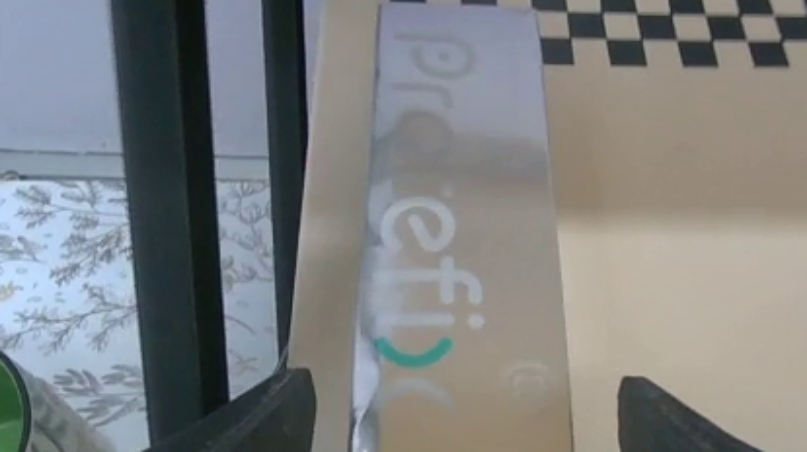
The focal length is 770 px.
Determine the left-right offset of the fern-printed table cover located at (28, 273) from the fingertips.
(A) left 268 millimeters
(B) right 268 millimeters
(A) left 268 millimeters
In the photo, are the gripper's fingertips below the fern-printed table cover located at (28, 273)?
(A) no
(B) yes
(B) yes
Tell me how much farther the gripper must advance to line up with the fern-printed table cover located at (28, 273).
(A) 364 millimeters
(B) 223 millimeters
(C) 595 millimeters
(B) 223 millimeters
